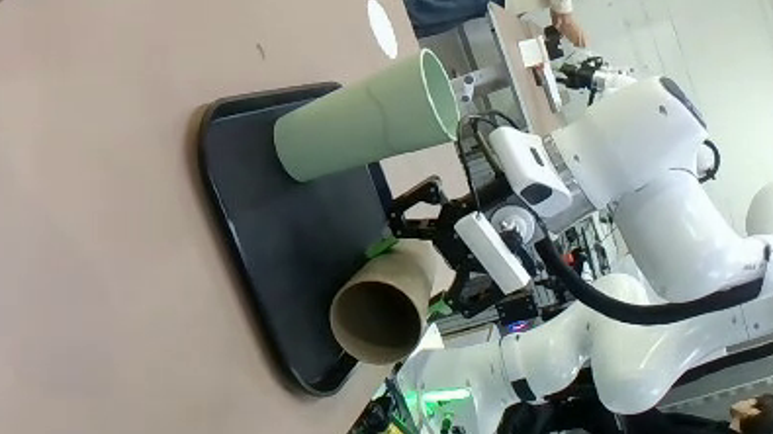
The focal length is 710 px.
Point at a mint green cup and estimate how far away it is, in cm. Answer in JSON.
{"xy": [400, 110], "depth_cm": 58.5}
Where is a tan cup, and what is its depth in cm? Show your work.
Pixel: (378, 315)
Opposite edges: (369, 363), (390, 251)
Span in the image = √((390 − 369)² + (363 − 251)²) = 114 px
Real span ≈ 10.9 cm
Depth = focal length × real span ÷ span in the image = 710 × 10.9 ÷ 114 = 67.9 cm
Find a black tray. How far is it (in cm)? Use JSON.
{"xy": [296, 237], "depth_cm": 62.6}
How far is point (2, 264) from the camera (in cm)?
31.3
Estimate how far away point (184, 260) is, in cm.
46.8
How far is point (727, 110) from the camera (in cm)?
494.4
